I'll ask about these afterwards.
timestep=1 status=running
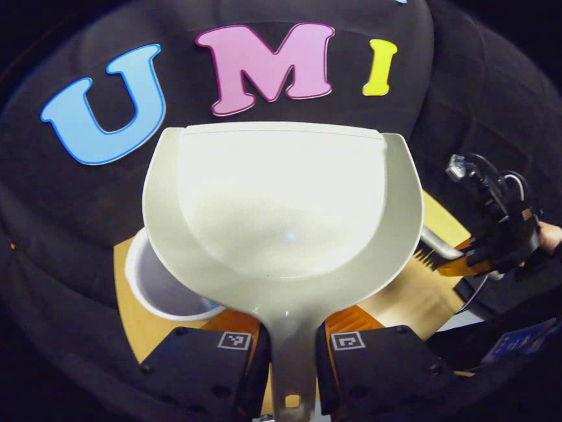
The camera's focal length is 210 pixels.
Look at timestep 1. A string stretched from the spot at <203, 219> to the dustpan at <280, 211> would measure 2.3 inches.
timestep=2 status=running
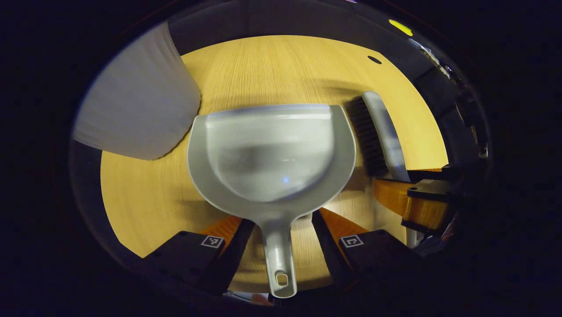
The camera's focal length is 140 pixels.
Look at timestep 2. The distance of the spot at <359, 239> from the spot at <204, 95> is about 9.9 inches.
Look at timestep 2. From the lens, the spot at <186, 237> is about 2.6 inches away.
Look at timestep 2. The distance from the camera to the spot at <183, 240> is 2.4 inches.
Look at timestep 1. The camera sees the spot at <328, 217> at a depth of 6.0 inches.
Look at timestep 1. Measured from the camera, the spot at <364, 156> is 6.1 inches away.
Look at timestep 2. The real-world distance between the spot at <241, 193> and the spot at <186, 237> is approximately 3.3 inches.
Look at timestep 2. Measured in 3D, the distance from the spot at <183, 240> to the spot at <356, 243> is 4.4 inches.
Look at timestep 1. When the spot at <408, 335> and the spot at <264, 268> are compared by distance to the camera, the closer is the spot at <408, 335>.
